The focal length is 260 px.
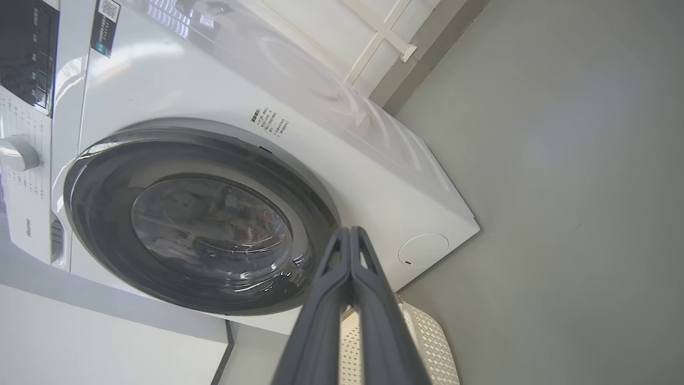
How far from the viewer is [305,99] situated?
0.39 meters

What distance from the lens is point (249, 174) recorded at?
1.141 feet

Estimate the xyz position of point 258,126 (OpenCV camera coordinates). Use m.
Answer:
(-0.113, -0.088, 0.348)

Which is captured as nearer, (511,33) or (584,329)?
(584,329)

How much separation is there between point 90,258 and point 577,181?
0.88m

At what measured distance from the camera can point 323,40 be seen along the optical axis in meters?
0.99

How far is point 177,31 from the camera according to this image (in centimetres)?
28.5

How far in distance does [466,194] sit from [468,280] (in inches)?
7.71

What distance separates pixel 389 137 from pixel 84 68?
0.47 meters

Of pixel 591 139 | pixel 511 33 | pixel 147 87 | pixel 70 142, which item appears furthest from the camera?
pixel 511 33

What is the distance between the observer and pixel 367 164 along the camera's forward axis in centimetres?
39.3

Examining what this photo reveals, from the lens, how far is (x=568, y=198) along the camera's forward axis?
15.94 inches

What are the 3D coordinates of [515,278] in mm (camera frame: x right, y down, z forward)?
(283, 141, 421)

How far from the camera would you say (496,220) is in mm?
500

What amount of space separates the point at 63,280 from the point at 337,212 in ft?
5.31

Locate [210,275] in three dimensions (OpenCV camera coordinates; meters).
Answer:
(-0.283, 0.177, 0.550)

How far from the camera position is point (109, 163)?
1.077 feet

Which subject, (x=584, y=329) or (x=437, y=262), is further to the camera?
(x=437, y=262)

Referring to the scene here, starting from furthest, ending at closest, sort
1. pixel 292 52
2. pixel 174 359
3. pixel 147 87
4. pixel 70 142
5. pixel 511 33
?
pixel 174 359 > pixel 511 33 > pixel 292 52 > pixel 70 142 > pixel 147 87

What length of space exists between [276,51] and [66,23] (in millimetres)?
286

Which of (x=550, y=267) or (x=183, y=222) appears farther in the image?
(x=183, y=222)

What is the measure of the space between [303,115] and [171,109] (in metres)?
0.17

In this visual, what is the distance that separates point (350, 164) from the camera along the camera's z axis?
1.284 feet
